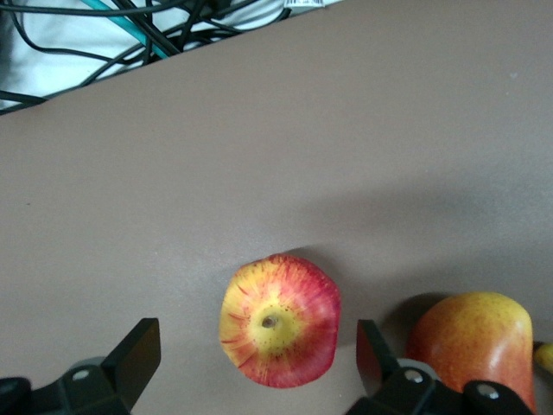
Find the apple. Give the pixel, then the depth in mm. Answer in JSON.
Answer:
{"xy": [278, 322], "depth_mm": 173}

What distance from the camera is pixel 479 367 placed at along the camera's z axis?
161mm

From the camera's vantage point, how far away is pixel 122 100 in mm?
268

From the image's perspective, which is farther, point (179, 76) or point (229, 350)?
point (179, 76)

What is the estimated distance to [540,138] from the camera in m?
0.215

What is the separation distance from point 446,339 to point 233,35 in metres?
0.256

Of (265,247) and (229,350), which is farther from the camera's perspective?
(265,247)

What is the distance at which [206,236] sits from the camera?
24.6 centimetres

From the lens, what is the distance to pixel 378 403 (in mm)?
86

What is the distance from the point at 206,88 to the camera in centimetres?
25.7

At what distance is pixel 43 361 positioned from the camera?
0.843 ft

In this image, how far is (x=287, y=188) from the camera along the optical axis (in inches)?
9.43

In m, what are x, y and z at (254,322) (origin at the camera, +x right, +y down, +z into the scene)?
(-0.013, 0.057, 0.171)

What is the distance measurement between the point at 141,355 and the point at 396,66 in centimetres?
23.4

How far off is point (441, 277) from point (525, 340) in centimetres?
5.6

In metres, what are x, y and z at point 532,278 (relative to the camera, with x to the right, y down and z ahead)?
(0.159, 0.042, 0.208)

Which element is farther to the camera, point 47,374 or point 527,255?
point 47,374

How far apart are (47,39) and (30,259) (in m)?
0.197
